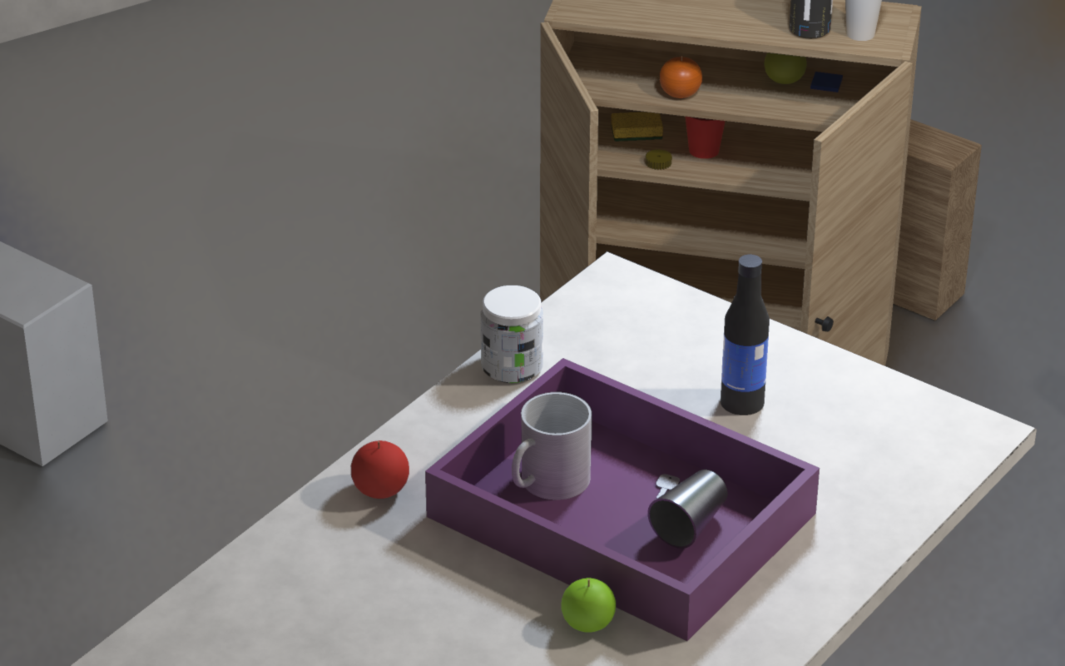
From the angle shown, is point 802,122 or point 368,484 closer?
point 368,484

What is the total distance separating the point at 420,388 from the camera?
5.13 meters

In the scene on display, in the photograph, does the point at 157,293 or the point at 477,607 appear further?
the point at 157,293

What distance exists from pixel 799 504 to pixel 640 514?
8.09 inches

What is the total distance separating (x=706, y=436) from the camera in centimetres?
346.2

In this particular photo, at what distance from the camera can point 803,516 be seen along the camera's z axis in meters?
3.40

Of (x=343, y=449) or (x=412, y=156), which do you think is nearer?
(x=343, y=449)

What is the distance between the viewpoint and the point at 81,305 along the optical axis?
486.0cm

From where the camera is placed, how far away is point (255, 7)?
6.36 m

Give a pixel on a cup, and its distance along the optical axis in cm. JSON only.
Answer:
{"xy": [687, 509], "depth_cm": 332.6}

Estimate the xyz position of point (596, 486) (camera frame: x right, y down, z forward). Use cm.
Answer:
(8.4, 19.9, 346.8)

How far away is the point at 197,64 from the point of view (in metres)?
6.14

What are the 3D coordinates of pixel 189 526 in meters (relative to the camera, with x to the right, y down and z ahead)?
(-0.617, 0.348, 4.800)

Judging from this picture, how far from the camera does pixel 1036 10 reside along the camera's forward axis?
20.831ft

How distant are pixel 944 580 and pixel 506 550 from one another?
1532 mm

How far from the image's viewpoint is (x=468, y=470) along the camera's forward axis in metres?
3.44

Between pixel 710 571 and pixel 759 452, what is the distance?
249 millimetres

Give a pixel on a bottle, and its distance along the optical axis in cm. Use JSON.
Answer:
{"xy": [745, 343], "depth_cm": 352.6}

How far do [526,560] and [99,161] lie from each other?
271.2 centimetres
